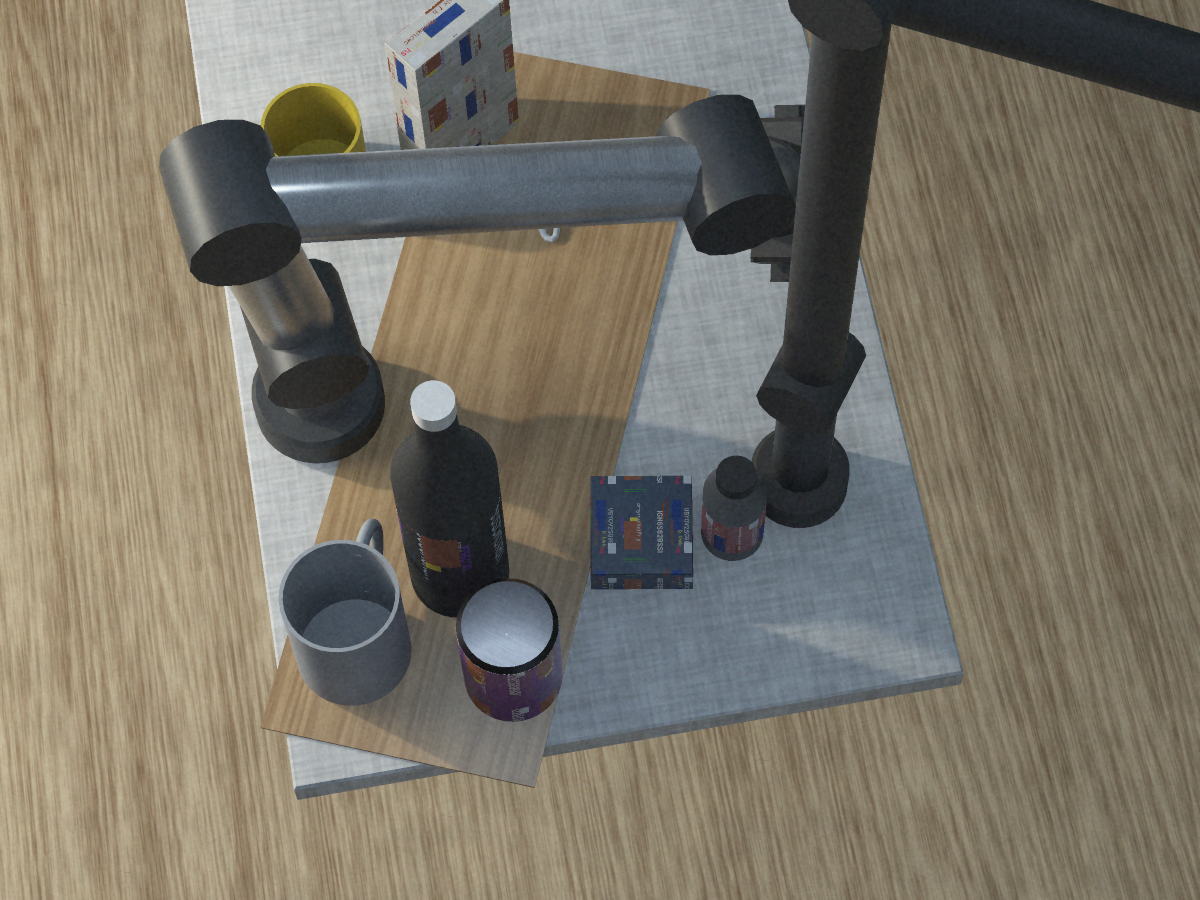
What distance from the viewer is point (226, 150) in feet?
6.19

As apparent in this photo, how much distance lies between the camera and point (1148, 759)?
9.682ft

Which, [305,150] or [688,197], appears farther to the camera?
[305,150]

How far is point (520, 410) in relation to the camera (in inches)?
87.31

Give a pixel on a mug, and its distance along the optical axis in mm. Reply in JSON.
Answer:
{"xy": [346, 614], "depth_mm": 2143}

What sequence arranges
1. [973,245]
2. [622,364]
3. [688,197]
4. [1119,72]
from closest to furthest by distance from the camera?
1. [1119,72]
2. [688,197]
3. [622,364]
4. [973,245]

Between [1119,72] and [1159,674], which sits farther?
[1159,674]

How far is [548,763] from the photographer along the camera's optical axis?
2.96m

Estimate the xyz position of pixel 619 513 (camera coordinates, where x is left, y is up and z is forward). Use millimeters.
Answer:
(-15, -48, 2147)

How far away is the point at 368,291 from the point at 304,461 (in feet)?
0.52

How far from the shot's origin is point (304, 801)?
9.665ft

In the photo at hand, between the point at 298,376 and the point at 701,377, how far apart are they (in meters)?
0.34

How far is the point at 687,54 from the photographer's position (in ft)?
7.73

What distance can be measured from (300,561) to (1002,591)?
3.879 ft

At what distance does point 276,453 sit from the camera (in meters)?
2.21

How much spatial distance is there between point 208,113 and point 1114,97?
1332 millimetres

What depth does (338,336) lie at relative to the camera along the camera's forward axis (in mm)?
2072

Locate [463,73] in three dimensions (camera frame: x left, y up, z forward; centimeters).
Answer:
(10.6, 29.2, 219.3)
